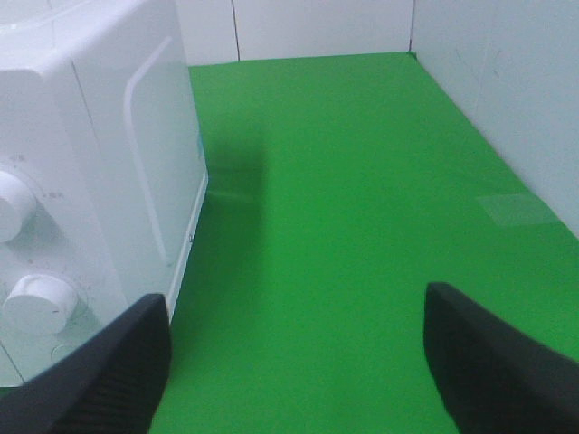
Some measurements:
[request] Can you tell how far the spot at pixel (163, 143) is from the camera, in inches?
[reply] 15.2
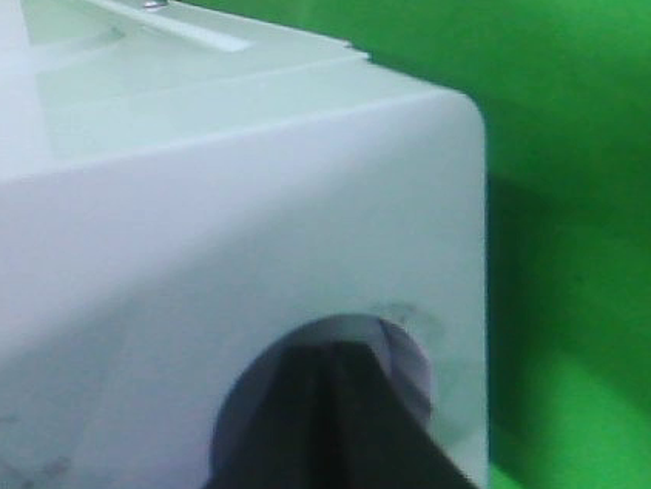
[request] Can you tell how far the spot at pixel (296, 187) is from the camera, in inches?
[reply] 3.8
